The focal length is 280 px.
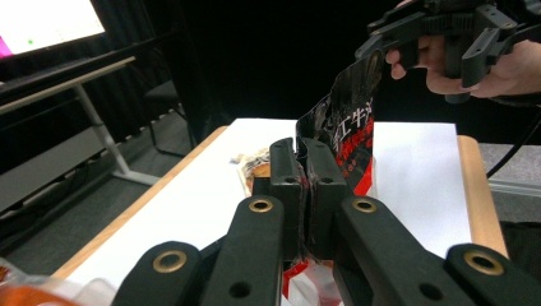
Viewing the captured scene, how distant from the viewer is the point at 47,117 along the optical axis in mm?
1667

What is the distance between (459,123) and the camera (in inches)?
46.22

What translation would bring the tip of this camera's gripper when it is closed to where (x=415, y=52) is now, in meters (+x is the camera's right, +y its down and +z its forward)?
(0.136, -0.109, 0.164)

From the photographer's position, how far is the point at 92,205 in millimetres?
1635

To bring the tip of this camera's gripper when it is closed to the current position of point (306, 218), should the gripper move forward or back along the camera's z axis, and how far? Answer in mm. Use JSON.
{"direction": "back", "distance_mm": 26}

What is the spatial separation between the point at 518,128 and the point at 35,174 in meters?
2.287

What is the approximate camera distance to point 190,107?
5.255 ft

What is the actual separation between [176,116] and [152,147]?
0.537 meters

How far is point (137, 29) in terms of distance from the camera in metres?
2.274

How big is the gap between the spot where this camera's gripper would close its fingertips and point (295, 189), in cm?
3.4

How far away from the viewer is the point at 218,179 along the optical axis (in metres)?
0.532

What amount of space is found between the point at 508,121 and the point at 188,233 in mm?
1343

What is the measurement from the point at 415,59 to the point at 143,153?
2.140m

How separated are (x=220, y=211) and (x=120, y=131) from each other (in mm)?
2173

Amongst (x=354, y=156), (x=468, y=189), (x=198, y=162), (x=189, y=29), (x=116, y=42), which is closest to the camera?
(x=354, y=156)

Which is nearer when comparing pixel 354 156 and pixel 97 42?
pixel 354 156

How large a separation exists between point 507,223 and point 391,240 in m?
0.442

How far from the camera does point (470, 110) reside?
3.716 ft

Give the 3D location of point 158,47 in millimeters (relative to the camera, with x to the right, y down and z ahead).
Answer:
(-558, -529, 1378)

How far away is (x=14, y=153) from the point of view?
1543 mm

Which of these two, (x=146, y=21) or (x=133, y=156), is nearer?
(x=133, y=156)

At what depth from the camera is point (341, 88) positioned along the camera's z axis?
0.398 feet

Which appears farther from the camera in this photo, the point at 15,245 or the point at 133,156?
the point at 133,156

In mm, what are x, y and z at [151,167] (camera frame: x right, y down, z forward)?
(-819, 96, 1898)

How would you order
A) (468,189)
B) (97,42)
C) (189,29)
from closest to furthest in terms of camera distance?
(468,189)
(189,29)
(97,42)

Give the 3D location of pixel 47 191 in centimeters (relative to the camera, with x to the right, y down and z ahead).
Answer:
(-150.8, 25.9, 186.0)

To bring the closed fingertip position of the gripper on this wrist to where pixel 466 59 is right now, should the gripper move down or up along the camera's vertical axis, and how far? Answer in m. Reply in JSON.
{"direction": "up", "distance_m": 0.069}
